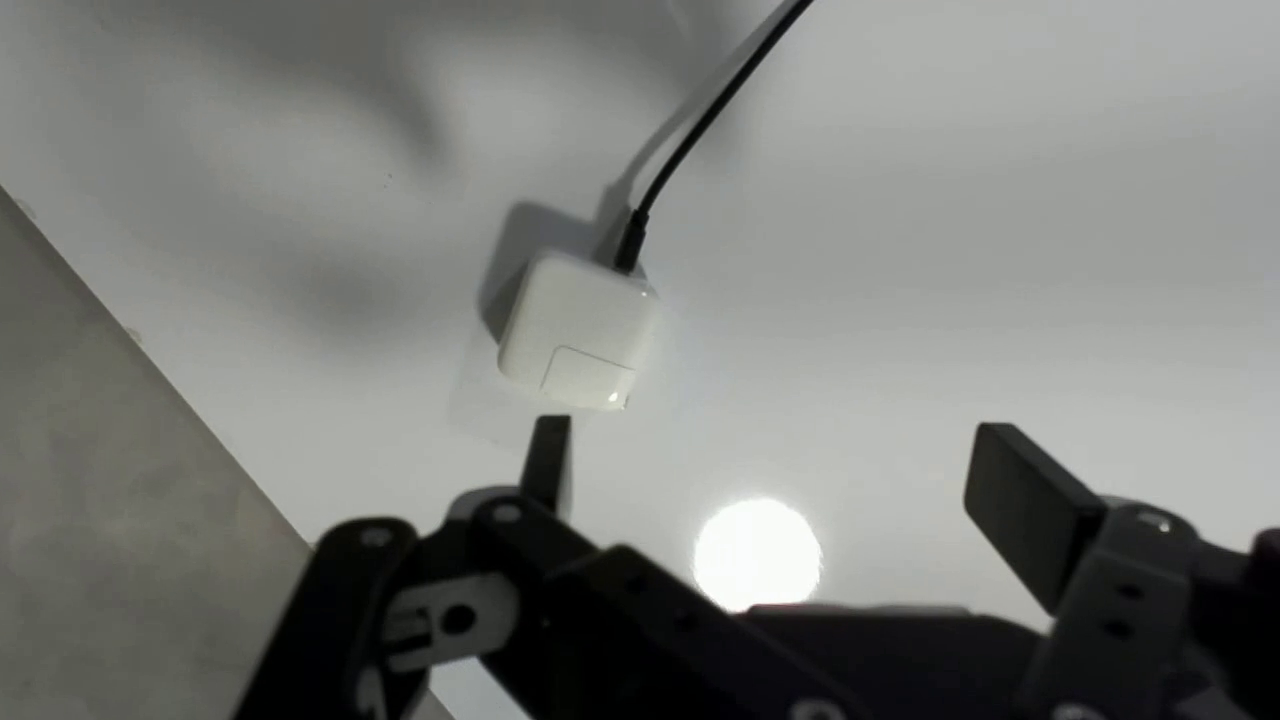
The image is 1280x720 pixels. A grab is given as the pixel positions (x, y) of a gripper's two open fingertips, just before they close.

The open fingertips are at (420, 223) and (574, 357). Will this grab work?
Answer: No

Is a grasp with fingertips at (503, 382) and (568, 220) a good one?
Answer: Yes

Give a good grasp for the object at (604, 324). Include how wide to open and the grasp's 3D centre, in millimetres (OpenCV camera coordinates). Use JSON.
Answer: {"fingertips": [[486, 286], [667, 352]], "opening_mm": 67, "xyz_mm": [-22, -16, 257]}

